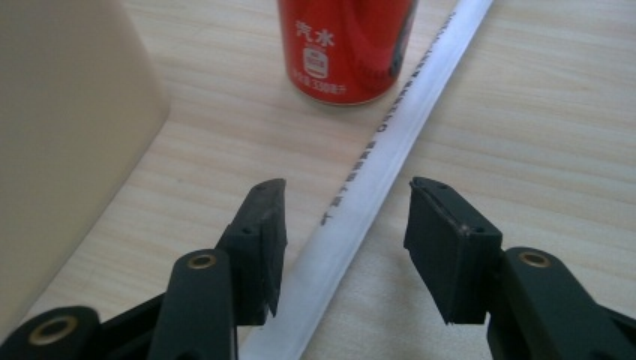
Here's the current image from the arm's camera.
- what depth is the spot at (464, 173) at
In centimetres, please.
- The spot at (464, 173) sits 13.5 cm from the camera.
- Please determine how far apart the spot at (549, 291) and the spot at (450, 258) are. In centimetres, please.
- The spot at (450, 258) lies at a distance from the spot at (549, 291) of about 1.9 cm.
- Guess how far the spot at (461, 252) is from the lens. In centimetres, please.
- The spot at (461, 252) appears at a camera distance of 6.8 cm.
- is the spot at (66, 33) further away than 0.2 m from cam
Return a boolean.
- false
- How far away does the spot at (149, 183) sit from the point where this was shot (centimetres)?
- Looking through the camera, the spot at (149, 183) is about 13.5 cm away.
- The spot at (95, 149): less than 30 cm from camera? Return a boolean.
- true
